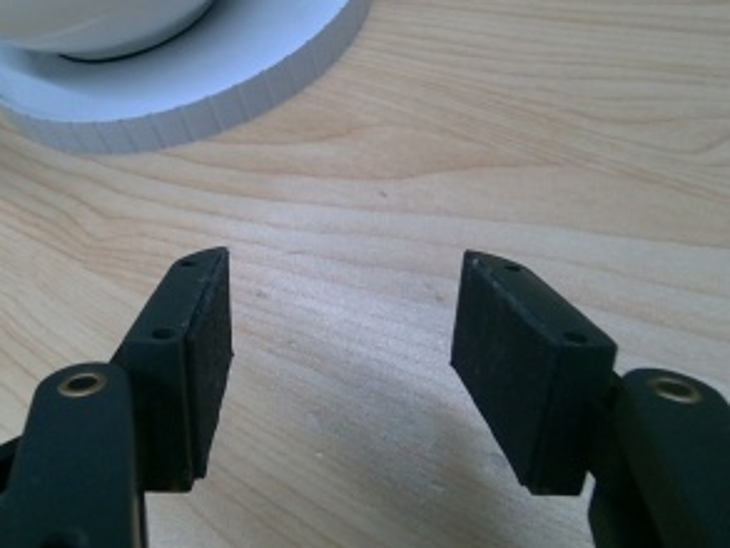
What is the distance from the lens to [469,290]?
0.10m

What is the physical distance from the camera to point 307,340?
0.456ft

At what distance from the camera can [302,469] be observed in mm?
122

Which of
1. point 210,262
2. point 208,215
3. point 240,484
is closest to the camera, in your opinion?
point 210,262

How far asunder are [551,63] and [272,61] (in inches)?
3.64

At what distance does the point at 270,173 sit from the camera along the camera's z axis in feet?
0.56

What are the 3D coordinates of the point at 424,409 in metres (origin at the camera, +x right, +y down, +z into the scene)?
(0.013, 0.031, 0.127)

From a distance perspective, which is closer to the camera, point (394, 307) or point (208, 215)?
point (394, 307)

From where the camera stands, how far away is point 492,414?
0.305 feet

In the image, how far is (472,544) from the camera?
0.11 m

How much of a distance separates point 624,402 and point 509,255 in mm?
78

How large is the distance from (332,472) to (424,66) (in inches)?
5.49

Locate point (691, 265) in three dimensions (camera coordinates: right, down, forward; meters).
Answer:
(0.079, -0.002, 0.142)

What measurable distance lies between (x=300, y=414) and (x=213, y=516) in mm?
30

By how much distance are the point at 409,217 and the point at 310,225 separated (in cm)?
2.9

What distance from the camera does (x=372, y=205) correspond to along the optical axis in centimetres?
16.1

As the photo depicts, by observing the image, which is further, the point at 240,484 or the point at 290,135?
the point at 290,135

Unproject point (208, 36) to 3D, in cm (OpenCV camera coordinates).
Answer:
(-5.8, -8.7, 19.3)

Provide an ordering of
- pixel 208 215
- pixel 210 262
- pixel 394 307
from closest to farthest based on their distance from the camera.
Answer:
pixel 210 262 < pixel 394 307 < pixel 208 215

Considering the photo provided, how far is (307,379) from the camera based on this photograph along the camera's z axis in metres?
0.13

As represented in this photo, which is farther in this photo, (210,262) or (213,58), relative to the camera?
(213,58)

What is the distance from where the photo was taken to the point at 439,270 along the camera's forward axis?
14.7 cm

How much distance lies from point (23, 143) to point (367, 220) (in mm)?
140
